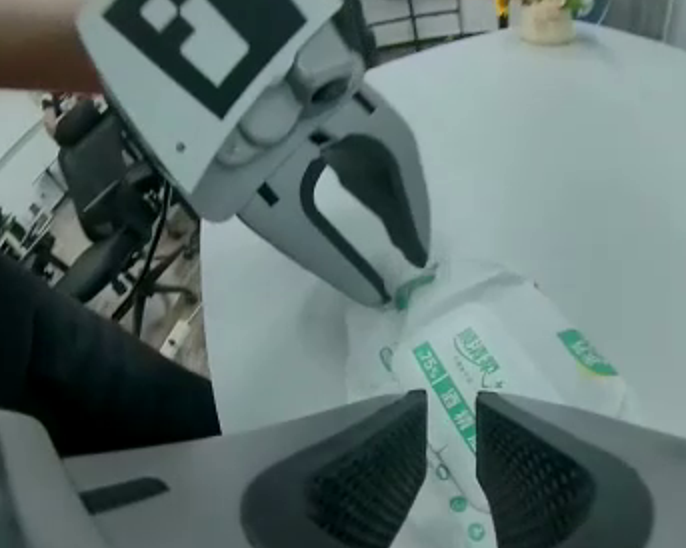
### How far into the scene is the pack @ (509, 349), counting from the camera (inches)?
It's about 5.6 inches away.

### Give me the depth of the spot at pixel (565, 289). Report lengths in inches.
I'd say 7.0 inches.

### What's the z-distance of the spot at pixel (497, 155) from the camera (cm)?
It's roughly 29.2 centimetres from the lens.

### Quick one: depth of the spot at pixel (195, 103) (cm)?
Somewhere near 10.1 centimetres.

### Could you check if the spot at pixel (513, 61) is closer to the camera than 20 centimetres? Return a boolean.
false

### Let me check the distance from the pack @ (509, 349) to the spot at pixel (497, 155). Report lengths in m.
My estimate is 0.246 metres.

